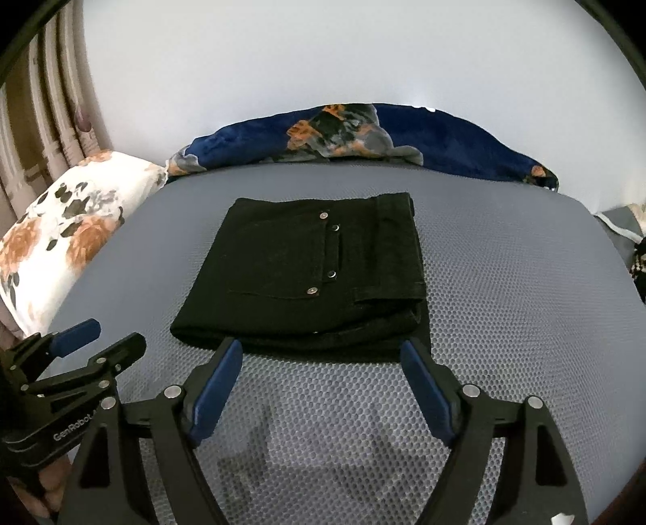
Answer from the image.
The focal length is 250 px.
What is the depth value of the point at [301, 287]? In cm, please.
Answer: 23.4 centimeters
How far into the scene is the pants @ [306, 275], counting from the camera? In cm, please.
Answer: 24.2 centimeters
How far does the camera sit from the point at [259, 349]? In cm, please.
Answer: 22.0 centimeters
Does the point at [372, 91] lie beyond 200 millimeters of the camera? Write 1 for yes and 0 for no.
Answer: 1
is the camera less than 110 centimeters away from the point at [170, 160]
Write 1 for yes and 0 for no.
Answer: 1
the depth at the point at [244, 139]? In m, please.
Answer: 0.508 meters
